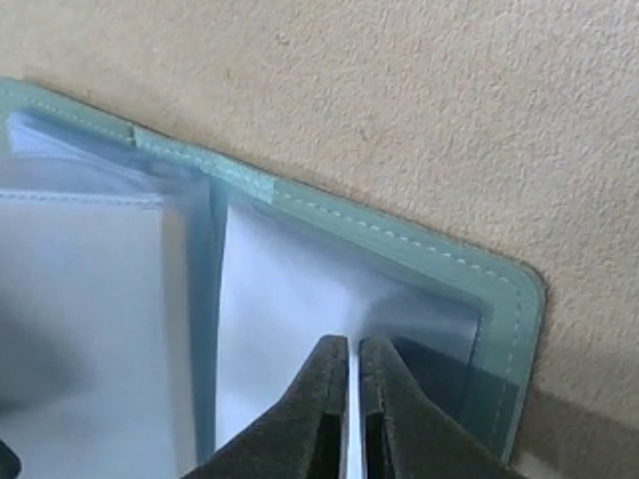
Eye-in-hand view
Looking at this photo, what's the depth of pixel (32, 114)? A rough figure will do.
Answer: About 21cm
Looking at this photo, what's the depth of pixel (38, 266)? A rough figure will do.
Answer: About 16cm
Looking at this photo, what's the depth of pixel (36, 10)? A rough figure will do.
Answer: About 20cm
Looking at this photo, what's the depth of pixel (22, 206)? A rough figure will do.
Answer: About 16cm
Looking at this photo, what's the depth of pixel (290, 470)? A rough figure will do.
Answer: About 8cm
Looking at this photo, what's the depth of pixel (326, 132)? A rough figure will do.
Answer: About 15cm
